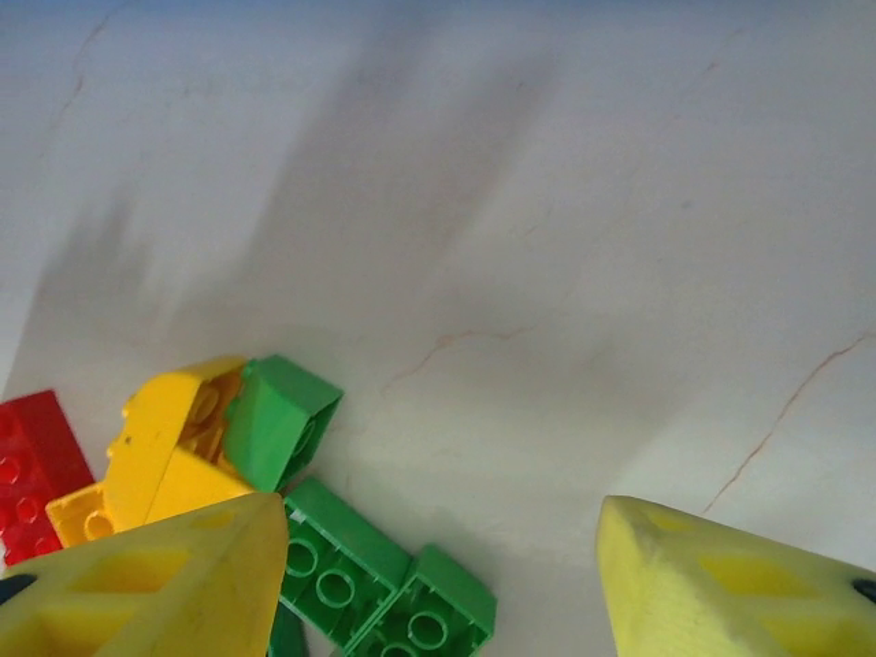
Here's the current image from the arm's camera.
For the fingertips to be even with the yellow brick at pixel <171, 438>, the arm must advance 0.067 m.
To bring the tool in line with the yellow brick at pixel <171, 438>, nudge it left.
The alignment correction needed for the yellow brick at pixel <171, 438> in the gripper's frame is 0.086 m left and 0.036 m down.
